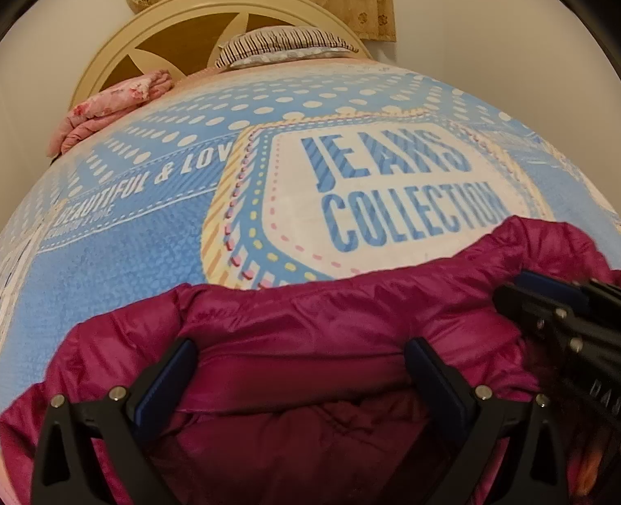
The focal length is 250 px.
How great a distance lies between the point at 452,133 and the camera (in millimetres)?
260

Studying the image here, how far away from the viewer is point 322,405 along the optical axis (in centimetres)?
8.4

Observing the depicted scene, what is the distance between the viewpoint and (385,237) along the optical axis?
15.5 centimetres

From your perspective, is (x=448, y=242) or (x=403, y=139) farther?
(x=403, y=139)

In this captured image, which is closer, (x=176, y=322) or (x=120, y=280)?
(x=176, y=322)

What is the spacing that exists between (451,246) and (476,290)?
0.04m

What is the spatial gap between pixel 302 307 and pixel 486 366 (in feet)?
0.31

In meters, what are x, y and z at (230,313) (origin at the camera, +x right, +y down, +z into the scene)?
(-0.034, 0.026, 0.101)

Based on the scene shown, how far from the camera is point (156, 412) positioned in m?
0.06

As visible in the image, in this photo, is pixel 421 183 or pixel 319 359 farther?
pixel 421 183

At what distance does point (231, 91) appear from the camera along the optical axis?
471 mm

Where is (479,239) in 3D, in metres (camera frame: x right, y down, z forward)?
(0.118, -0.011, 0.146)

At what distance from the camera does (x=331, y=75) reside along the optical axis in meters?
0.52

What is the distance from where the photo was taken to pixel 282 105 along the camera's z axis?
13.39 inches

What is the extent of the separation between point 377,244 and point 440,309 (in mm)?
59

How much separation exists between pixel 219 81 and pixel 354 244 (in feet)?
2.60

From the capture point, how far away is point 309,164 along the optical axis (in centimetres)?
21.1

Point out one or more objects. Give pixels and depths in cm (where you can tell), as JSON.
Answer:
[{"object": "folded pink floral blanket", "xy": [109, 111], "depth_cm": 57.6}, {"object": "striped pillow", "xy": [280, 44]}, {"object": "cream headboard", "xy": [114, 42]}, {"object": "magenta puffer jacket", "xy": [326, 323], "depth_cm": 9.9}, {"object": "blue bedspread", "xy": [150, 250], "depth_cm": 15.8}]
